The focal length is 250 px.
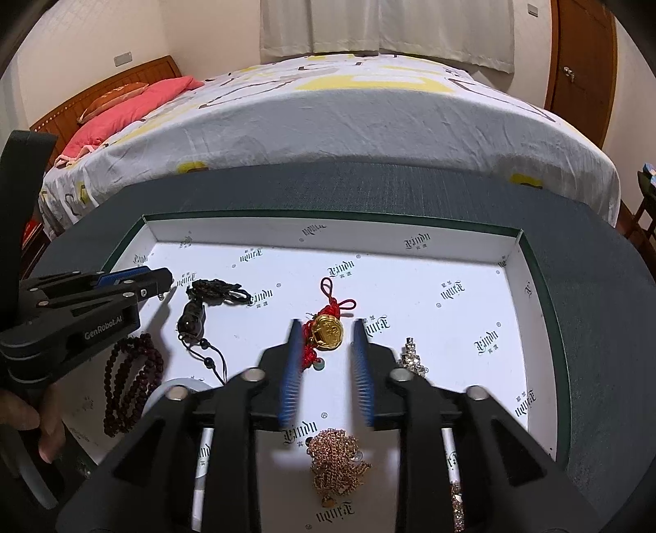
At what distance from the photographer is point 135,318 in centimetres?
9.8

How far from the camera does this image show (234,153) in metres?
0.370

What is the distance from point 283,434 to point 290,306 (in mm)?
80

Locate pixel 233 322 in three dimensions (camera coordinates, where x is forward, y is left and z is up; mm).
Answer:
(156, 63, -38)

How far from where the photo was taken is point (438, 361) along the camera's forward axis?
125 mm

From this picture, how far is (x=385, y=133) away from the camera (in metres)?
0.309

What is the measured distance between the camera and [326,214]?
0.551ft

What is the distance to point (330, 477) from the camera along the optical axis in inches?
3.42

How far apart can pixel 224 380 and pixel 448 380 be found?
128 mm

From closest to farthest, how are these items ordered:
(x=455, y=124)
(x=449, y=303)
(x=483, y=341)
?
(x=483, y=341) < (x=449, y=303) < (x=455, y=124)

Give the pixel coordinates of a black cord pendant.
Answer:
(192, 320)

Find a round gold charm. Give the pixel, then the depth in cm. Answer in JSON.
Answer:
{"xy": [325, 333], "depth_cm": 13.4}

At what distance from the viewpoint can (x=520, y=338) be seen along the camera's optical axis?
12.2 cm

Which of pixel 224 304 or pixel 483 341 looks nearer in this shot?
pixel 483 341

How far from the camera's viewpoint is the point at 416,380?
74mm

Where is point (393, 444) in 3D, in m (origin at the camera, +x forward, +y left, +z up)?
(0.099, -0.033, -0.090)

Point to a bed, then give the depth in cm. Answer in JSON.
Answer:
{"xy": [348, 123], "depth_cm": 31.4}

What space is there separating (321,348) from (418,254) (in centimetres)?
9.4

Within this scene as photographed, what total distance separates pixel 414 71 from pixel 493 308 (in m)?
0.646

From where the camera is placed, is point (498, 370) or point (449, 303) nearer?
point (498, 370)
